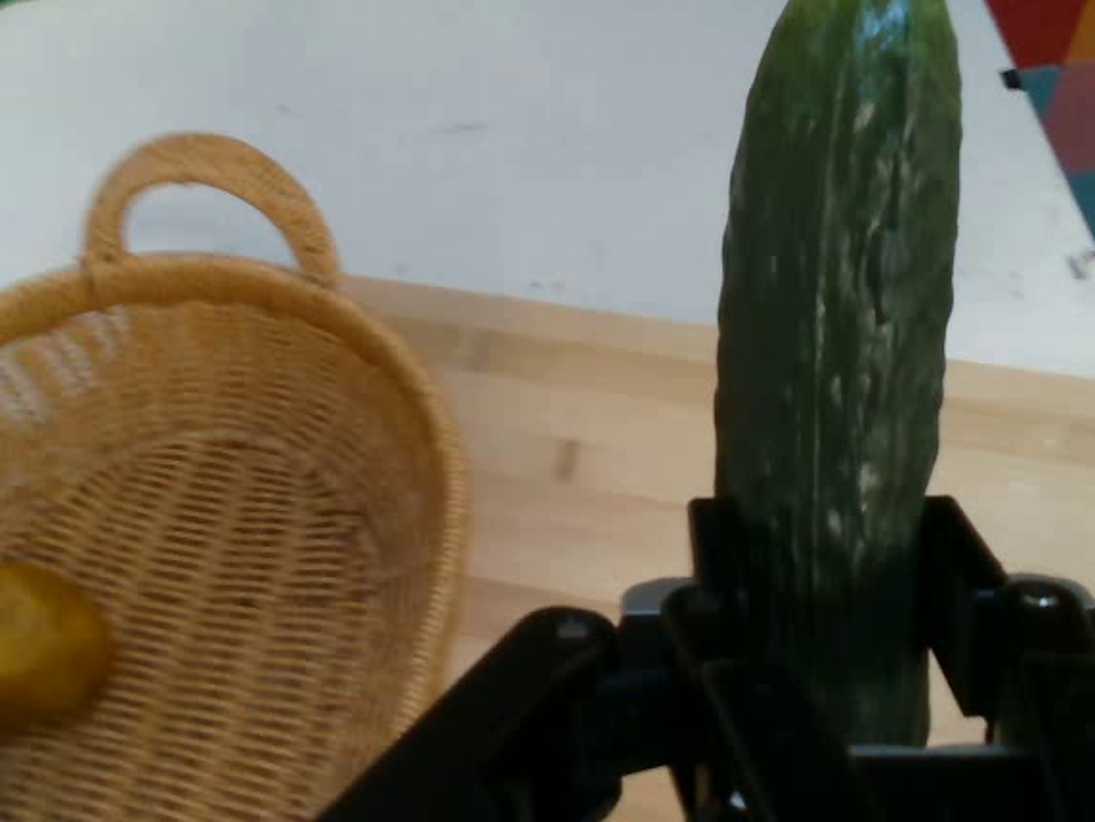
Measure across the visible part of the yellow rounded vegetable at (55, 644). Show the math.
True size ≈ 5.1 cm
Edge pixels: (55, 574), (55, 717)
Size in pixels = 717 - 574 = 143 px
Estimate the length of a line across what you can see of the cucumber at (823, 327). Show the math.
True size ≈ 3.2 cm
Edge pixels: (718, 321), (945, 334)
Size in pixels = √((945 - 718)² + (334 - 321)²) = 227 px
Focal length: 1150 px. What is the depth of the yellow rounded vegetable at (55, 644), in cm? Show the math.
Depth = focal length × true size / size in pixels = 1150 × 5.1 / 143 = 41.0 cm
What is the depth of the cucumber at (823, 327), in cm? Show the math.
Depth = focal length × true size / size in pixels = 1150 × 3.2 / 227 = 16.2 cm
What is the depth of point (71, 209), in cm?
63.1
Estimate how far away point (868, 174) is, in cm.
15.1
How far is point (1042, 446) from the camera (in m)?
0.50
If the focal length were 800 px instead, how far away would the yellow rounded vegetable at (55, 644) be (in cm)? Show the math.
Depth = focal length × true size / size in pixels = 800 × 5.1 / 143 = 28.5 cm
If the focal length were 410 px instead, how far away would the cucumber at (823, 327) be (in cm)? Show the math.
Depth = focal length × true size / size in pixels = 410 × 3.2 / 227 = 5.8 cm
